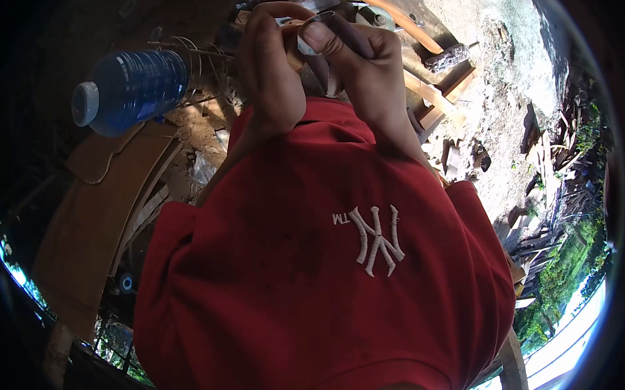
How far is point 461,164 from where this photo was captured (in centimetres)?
151.7

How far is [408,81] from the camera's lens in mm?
516

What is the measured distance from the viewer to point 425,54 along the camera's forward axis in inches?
19.38

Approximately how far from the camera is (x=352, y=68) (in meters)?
0.125

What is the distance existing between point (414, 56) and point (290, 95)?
63.9 centimetres

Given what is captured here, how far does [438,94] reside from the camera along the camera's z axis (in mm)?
542

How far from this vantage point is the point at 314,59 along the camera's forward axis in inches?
6.53

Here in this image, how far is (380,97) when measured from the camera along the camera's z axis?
5.38 inches

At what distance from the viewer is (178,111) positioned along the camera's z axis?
113.8cm

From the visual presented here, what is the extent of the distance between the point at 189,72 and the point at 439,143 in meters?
1.674

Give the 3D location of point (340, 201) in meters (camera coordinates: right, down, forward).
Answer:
(0.022, 0.005, 0.157)

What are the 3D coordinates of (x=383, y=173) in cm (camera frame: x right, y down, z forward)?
(6.1, -1.9, 16.9)

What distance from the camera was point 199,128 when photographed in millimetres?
1217

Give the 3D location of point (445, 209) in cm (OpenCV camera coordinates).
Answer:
(11.6, 1.2, 15.2)
